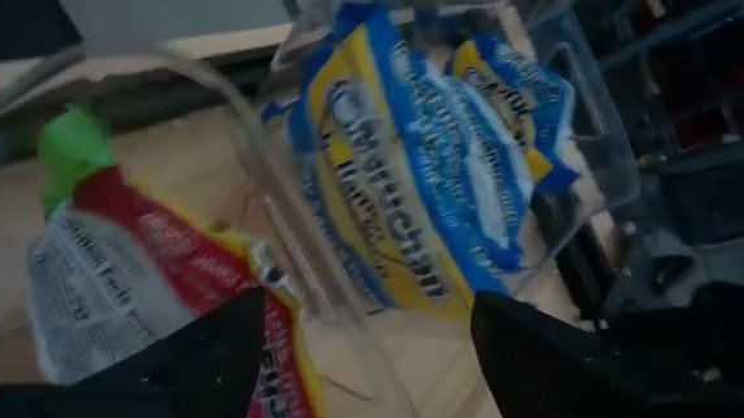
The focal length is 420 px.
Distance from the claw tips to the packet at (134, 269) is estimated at 6.2 centimeters.
